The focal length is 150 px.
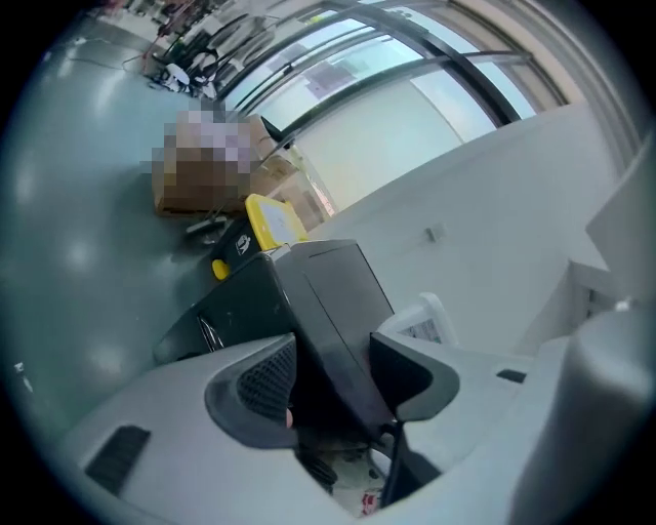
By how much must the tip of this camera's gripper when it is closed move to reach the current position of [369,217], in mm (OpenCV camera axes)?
(217, -291, 731)

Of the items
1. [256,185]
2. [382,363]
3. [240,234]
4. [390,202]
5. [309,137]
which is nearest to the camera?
[382,363]

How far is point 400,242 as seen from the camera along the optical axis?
0.822m

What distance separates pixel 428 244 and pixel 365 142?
935 millimetres

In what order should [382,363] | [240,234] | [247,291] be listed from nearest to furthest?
[382,363], [247,291], [240,234]

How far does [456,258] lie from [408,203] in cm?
42.8

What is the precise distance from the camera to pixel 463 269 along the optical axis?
2.432 ft

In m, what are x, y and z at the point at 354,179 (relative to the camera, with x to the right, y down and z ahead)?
(0.189, -0.621, 1.113)

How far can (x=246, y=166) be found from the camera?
750 mm

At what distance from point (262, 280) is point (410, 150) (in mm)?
1373

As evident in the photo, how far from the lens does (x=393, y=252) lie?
84.1 cm

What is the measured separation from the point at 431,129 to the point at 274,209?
134.3 cm

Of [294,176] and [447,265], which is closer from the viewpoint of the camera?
[447,265]

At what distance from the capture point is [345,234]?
88.7 cm

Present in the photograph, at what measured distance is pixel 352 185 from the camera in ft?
3.683

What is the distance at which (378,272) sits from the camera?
0.879 meters

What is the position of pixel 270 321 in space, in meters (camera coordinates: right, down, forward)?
(-0.042, 0.044, 0.101)

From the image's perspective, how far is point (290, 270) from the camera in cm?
11.1

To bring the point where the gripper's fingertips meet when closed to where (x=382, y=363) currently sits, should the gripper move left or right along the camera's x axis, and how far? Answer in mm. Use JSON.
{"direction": "right", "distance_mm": 23}

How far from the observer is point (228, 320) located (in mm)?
113

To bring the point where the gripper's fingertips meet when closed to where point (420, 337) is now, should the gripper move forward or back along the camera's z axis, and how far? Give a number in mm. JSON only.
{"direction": "forward", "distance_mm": 31}

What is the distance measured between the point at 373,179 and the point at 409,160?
0.319 meters

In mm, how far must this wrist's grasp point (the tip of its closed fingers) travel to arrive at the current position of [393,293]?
864

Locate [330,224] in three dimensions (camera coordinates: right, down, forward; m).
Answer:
(0.005, -0.211, 0.895)

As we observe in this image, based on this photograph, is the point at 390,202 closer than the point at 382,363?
No

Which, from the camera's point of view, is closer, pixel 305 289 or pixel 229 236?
pixel 305 289

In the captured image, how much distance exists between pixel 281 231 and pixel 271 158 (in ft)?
1.587
